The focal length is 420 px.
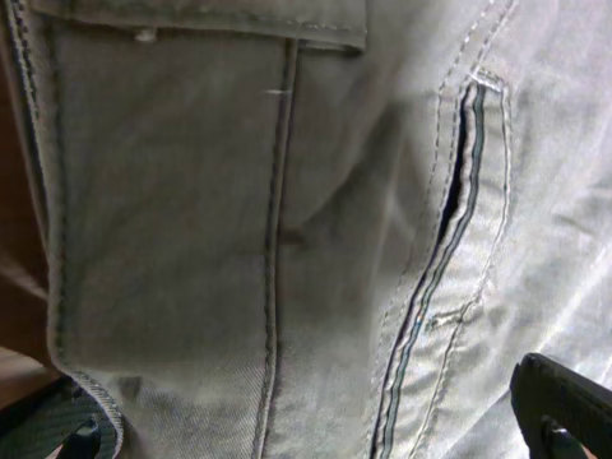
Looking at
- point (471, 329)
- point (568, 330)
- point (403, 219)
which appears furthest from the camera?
point (568, 330)

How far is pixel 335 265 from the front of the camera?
99mm

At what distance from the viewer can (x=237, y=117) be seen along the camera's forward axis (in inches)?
3.19

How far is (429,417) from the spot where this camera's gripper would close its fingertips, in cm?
6.9

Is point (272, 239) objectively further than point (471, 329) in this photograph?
No

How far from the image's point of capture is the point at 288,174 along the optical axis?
3.50 inches

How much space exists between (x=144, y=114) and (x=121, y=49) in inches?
0.43

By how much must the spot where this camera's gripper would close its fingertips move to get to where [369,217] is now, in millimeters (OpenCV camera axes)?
(13, -37, 6)

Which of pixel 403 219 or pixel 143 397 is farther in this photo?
pixel 403 219

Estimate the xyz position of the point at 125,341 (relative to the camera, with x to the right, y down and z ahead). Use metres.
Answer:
(-0.035, 0.022, 0.081)

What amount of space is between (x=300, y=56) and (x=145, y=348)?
0.066m

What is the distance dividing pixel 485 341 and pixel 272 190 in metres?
0.108

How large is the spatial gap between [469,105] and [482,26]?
0.019 metres

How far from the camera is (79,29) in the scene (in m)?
0.066

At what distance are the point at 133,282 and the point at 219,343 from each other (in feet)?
0.073

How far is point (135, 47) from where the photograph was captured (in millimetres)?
71

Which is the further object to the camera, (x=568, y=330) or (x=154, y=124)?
(x=568, y=330)

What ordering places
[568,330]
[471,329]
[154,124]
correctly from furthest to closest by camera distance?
[568,330], [471,329], [154,124]

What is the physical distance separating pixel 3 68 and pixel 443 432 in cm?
16.1

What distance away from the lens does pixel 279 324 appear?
0.311 ft

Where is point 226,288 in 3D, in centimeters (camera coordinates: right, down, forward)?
(-1.7, 1.3, 8.8)

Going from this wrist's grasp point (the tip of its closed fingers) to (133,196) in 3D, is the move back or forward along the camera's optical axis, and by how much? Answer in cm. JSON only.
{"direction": "back", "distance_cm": 1.8}

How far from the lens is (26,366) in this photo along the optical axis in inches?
3.29

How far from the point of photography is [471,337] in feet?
0.475

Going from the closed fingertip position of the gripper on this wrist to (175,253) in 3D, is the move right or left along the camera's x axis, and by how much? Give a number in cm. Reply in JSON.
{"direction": "left", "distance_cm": 2.8}

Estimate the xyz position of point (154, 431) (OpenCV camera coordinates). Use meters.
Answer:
(-0.032, 0.043, 0.088)

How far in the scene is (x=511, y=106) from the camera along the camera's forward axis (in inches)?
4.66
